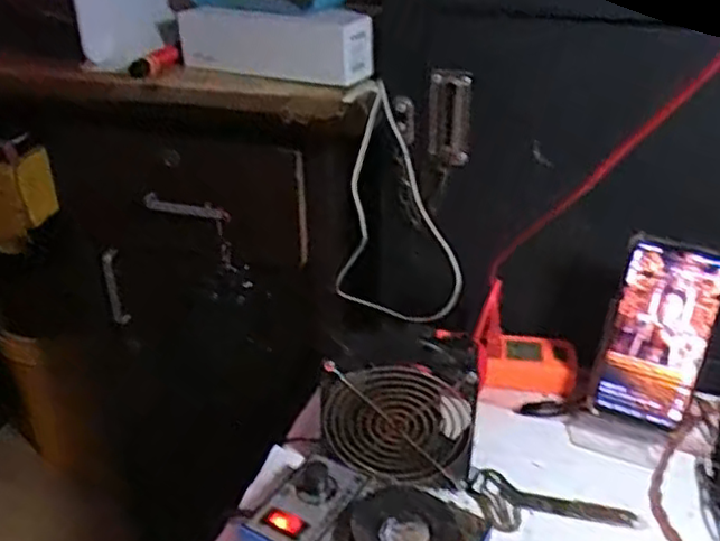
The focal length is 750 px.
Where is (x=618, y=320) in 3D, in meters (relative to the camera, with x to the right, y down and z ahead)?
(0.214, 0.042, 0.621)

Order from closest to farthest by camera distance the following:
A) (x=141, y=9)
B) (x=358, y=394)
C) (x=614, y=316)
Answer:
(x=358, y=394) → (x=614, y=316) → (x=141, y=9)

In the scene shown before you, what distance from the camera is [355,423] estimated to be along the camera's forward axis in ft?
1.900

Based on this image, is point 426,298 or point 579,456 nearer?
point 579,456

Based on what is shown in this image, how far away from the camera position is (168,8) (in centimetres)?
76.5

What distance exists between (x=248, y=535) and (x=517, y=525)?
202 mm

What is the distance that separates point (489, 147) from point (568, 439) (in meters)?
0.268

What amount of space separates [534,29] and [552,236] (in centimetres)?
18.8

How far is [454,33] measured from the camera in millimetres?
636

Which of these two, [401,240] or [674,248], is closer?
[674,248]

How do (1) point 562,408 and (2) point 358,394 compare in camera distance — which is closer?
(2) point 358,394

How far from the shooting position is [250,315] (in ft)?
2.707

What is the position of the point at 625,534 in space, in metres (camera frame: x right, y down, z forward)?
(0.198, 0.197, 0.559)

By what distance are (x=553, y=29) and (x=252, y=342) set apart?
45.0cm

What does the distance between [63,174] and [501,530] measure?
24.92 inches

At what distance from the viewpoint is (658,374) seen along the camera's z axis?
0.619 meters

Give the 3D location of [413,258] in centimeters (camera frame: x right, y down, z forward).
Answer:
(5.5, -1.2, 76.0)

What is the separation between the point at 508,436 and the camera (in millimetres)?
655

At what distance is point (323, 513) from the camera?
532 mm

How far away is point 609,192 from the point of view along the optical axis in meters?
0.685

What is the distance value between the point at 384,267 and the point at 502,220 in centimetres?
14.0

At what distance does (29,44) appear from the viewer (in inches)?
36.20

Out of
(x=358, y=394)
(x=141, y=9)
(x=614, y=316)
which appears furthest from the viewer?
(x=141, y=9)
